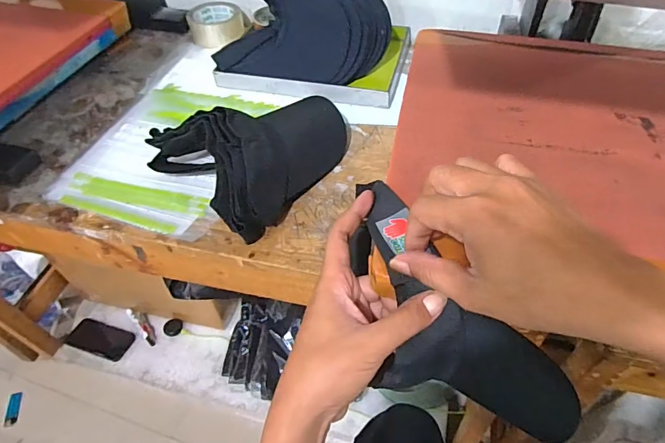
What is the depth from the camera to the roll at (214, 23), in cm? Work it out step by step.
Edge pixels: (187, 23), (250, 23)
Actual size across the view ~ 12.4 cm
Apparent size = 250 - 187 = 63 px
Focal length ~ 440 px
Distance from the camera = focal length * actual size / apparent size = 440 * 12.4 / 63 = 86.6 cm
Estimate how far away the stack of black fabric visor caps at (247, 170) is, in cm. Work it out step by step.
Edge pixels: (145, 140), (349, 140)
Actual size across the view ~ 27.3 cm
Apparent size = 349 - 145 = 204 px
Distance from the camera = focal length * actual size / apparent size = 440 * 27.3 / 204 = 58.9 cm
